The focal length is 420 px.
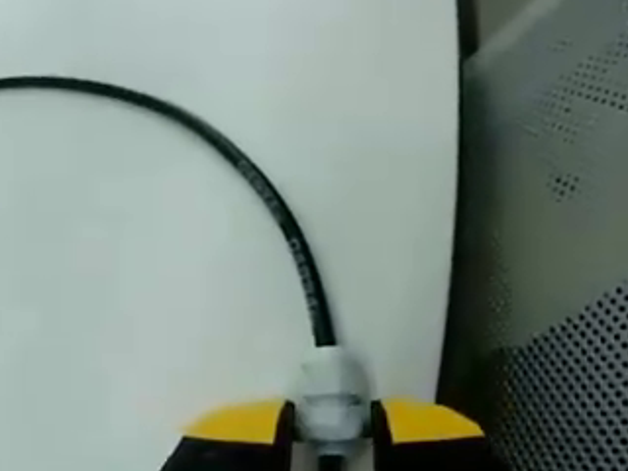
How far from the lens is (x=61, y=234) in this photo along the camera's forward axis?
5.71 inches

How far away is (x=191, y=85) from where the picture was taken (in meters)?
0.173

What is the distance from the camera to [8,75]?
181mm

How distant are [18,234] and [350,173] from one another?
0.142 metres

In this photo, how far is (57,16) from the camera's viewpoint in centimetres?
19.9

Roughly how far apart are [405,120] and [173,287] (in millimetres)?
113

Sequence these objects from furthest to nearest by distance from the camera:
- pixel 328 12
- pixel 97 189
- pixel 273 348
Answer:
pixel 328 12
pixel 97 189
pixel 273 348

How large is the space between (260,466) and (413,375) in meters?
0.068

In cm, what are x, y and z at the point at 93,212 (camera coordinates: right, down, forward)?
(-8.8, -0.8, 14.9)

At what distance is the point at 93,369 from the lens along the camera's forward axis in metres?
0.126

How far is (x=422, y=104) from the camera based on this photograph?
170mm

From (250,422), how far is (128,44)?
7.46 inches

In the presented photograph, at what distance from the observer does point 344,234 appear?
147mm

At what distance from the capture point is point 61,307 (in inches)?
5.29

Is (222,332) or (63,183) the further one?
(63,183)

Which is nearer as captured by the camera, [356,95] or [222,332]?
[222,332]

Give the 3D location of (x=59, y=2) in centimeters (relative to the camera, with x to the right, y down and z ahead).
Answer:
(-17.1, -15.0, 20.5)

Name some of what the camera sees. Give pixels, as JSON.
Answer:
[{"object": "small pale cable gland", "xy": [330, 395]}]
